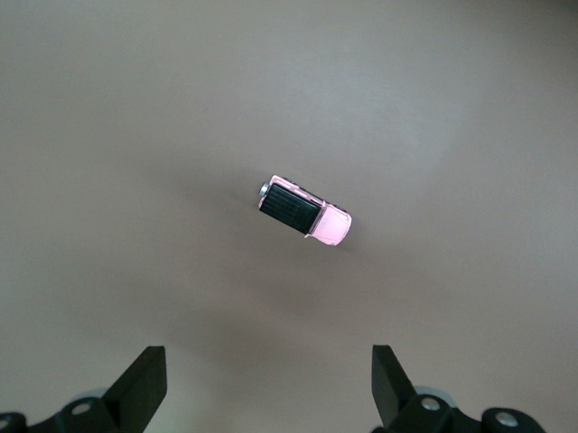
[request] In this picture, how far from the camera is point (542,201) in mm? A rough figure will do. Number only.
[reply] 478
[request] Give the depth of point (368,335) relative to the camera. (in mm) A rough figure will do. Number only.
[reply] 535
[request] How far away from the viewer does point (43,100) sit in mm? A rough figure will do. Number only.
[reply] 493
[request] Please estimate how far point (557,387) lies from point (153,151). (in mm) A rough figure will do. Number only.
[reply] 702
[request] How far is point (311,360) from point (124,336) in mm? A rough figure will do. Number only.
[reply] 304
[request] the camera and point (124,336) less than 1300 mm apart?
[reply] Yes
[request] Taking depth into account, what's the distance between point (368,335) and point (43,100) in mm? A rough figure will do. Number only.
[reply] 586
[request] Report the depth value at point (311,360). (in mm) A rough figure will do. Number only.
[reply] 550
